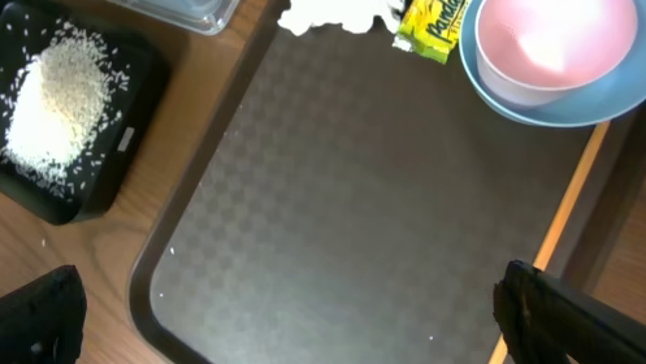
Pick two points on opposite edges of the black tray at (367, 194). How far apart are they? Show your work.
True size: about 30.2 cm
Edge pixels: (225, 94), (596, 271)
Size in the image = sqrt((596 - 225)^2 + (271 - 94)^2) = 411 px
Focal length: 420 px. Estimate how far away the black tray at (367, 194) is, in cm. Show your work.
Depth = focal length * true size / size in the image = 420 * 30.2 / 411 = 30.9 cm
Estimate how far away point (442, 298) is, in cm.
29.7
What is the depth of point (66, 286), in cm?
8.8
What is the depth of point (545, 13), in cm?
23.8
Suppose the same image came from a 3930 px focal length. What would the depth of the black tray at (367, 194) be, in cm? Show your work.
Depth = focal length * true size / size in the image = 3930 * 30.2 / 411 = 288.8 cm
